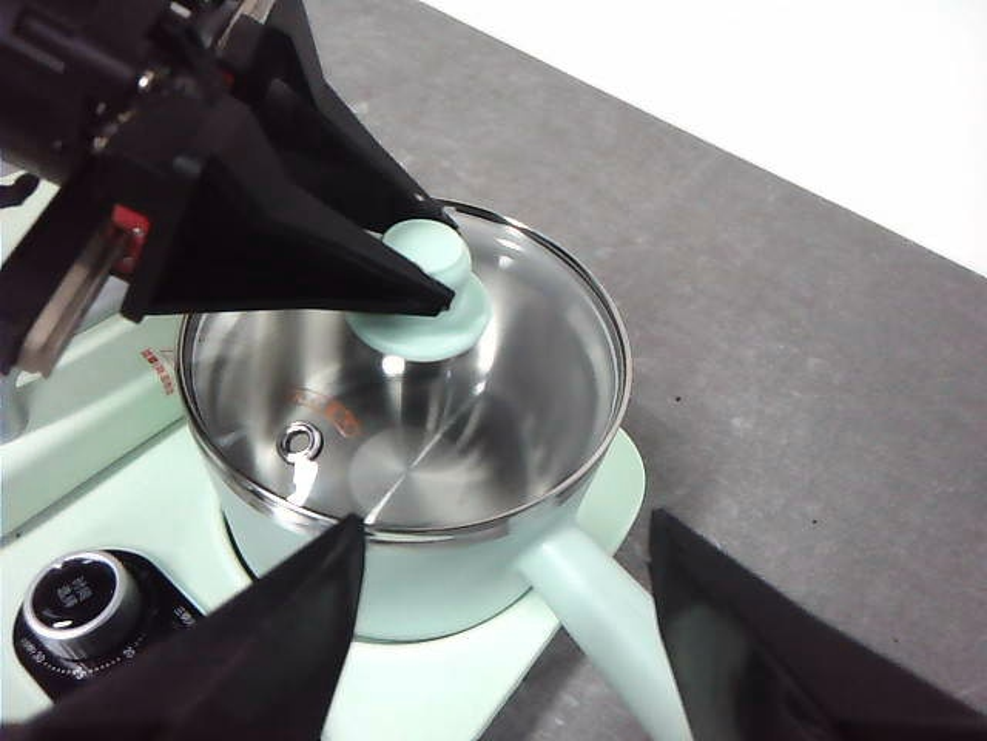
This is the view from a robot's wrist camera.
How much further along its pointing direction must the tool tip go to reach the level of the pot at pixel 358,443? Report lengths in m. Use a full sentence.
Moving straight along its axis, the tool tip reaches the level of the pot at pixel 358,443 after 0.139 m.

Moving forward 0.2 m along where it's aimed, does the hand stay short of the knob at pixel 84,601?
no

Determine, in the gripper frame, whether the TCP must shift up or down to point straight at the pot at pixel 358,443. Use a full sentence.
To aim directly at the pot at pixel 358,443, the end effector must shift, in its own frame, down.

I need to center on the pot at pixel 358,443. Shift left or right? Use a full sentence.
To grasp the pot at pixel 358,443, the jaws have to slide left.

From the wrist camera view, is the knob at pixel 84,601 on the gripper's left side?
yes

